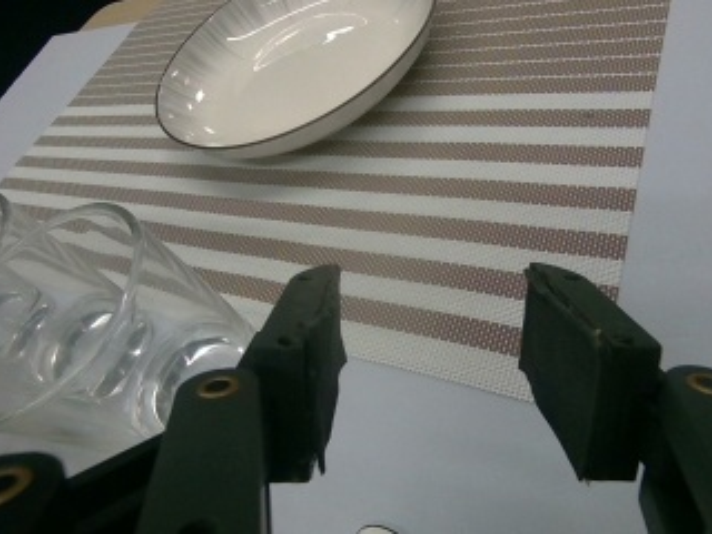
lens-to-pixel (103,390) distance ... 7 inches
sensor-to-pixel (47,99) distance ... 18 inches
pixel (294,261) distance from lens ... 9 inches
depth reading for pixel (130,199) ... 13 inches
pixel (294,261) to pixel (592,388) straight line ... 7 inches
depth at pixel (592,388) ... 3 inches
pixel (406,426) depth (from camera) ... 7 inches
